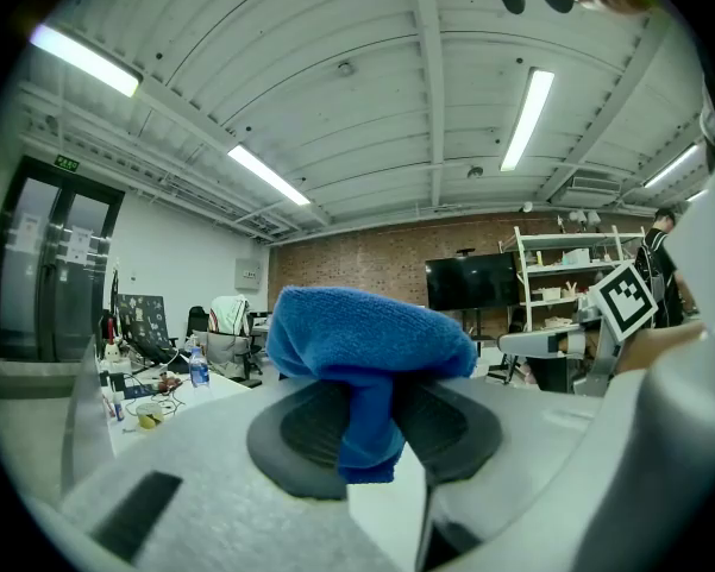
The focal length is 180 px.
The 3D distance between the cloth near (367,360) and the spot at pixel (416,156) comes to 2.52 m.
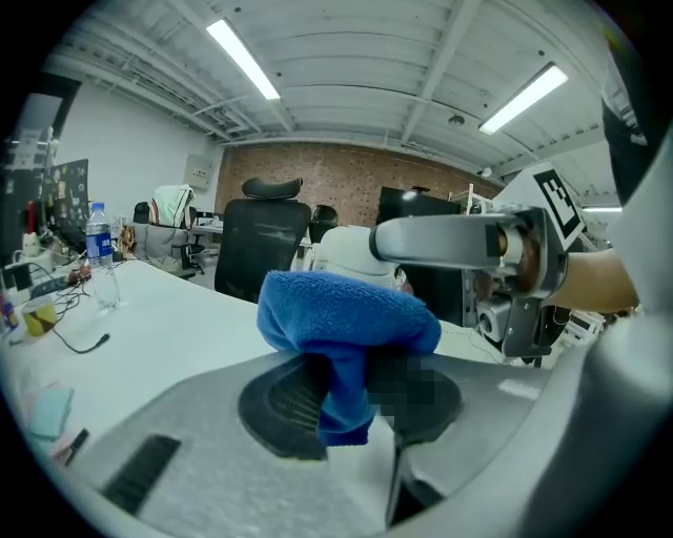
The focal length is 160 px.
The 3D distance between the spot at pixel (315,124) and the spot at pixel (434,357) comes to 3.51 m.
